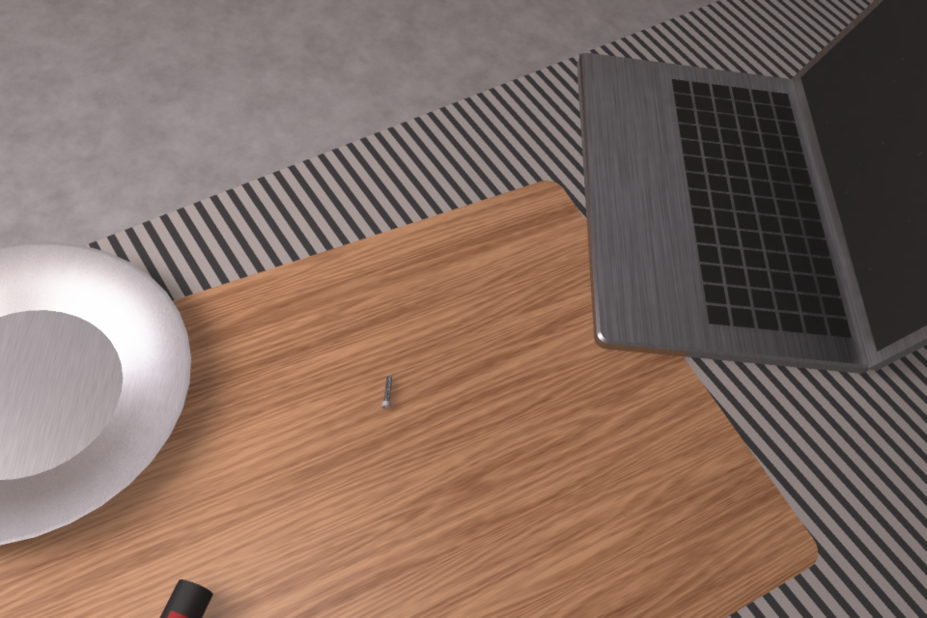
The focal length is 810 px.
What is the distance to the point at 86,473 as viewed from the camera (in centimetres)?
48.5

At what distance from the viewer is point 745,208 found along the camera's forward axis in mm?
669

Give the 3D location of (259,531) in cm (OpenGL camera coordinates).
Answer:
(-12.3, -13.4, -49.1)

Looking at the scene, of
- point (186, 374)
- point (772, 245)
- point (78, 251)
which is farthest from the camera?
point (772, 245)

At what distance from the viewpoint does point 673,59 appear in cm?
78.0

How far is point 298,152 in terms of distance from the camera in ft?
5.44

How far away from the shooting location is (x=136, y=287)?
0.55m

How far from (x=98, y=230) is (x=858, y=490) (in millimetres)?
1355

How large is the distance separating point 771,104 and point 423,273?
1.234ft

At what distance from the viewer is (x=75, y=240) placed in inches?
58.09

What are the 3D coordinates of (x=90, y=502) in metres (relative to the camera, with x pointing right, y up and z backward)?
(-0.215, -0.112, -0.468)

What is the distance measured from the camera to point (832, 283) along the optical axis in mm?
638

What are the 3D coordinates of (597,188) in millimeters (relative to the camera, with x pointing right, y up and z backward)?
(109, 98, -660)

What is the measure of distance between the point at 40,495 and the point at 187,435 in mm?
88

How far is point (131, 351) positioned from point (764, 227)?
1.603 ft

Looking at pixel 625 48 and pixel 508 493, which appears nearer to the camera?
pixel 508 493

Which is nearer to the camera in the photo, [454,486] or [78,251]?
[454,486]

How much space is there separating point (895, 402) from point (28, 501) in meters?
0.59

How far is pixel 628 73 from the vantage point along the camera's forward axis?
2.432ft

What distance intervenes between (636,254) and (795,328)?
0.425ft

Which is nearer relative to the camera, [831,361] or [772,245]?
[831,361]

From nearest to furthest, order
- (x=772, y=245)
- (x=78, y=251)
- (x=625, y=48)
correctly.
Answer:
(x=78, y=251) < (x=772, y=245) < (x=625, y=48)

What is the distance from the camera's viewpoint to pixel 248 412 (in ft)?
1.74
